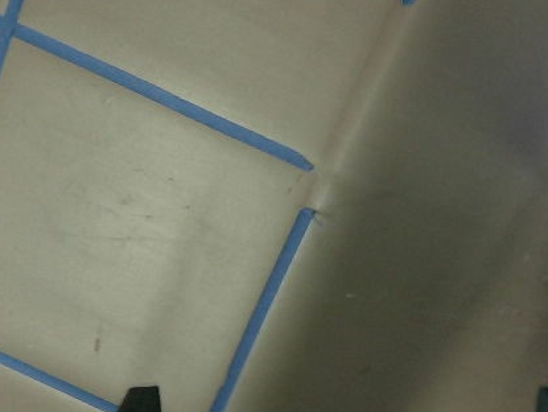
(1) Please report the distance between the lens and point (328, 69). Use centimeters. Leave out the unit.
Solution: 40.2
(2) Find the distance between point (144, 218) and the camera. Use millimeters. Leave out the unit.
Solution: 439
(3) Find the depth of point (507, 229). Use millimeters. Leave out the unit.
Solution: 406
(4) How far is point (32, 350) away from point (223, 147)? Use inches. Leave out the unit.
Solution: 8.7
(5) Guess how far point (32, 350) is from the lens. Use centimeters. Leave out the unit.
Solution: 47.3
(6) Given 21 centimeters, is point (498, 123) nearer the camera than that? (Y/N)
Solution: N
